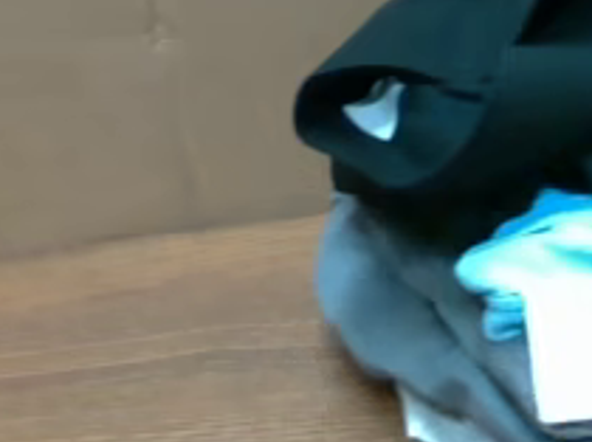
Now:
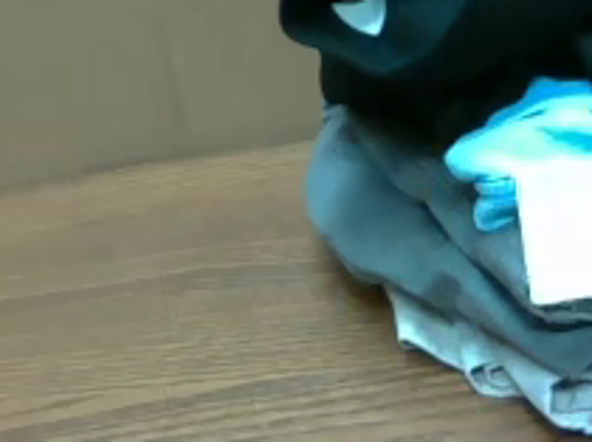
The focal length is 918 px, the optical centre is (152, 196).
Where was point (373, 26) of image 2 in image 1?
[384, 130]
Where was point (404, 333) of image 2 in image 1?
[413, 430]
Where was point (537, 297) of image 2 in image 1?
[545, 416]
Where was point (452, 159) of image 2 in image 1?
[462, 271]
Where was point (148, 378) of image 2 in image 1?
out of view
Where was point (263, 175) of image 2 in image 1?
[271, 251]
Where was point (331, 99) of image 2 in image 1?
[340, 188]
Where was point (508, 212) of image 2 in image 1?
[517, 326]
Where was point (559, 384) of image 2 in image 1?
out of view
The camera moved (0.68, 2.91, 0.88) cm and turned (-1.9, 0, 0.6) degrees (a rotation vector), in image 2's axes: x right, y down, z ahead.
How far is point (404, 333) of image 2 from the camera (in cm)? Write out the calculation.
In image 1: (413, 430)
Lens distortion: small
With the camera's turn undone = (413, 430) rotated by (1.9, 0, -0.6) degrees = (413, 395)
Parallax in y = 395 − 333 = 62 px
Pixels from centre = 395 − 196 = 199 px
Depth = (focal length × move down − pixels from centre × move ahead) / parallax = (918 × 2.91 − 199 × 0.88) / 62 = (2671.38 − 175.12) / 62 = 2496.26 / 62 = 40.3 cm
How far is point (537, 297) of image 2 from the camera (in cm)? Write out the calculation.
In image 1: (545, 416)
Lens distortion: small
With the camera's turn undone = (545, 416) rotated by (1.9, 0, -0.6) degrees = (544, 380)
Parallax in y = 380 − 297 = 83 px
Pixels from centre = 380 − 196 = 184 px
Depth = (focal length × move down − pixels from centre × move ahead) / parallax = (918 × 2.91 − 184 × 0.88) / 83 = (2671.38 − 161.92) / 83 = 2509.46 / 83 = 30.2 cm
